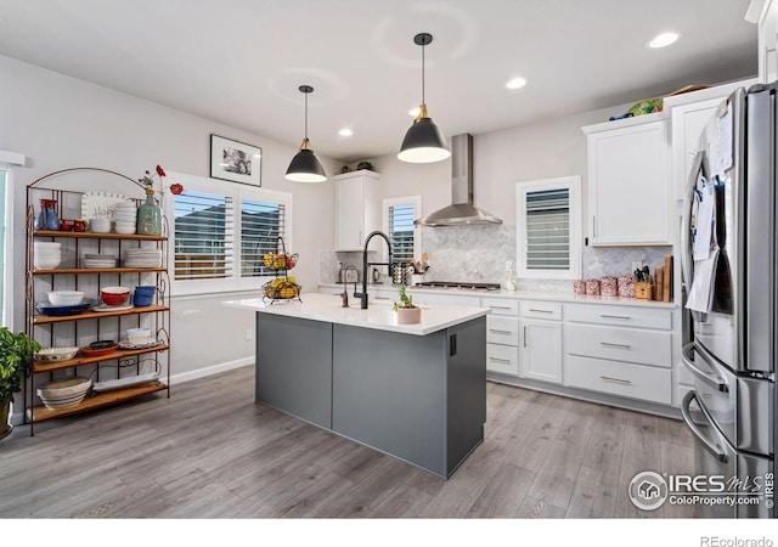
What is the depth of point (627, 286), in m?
3.37
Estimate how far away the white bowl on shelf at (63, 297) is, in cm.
280.1
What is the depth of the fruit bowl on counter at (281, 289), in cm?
297.3
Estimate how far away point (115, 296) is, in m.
3.06
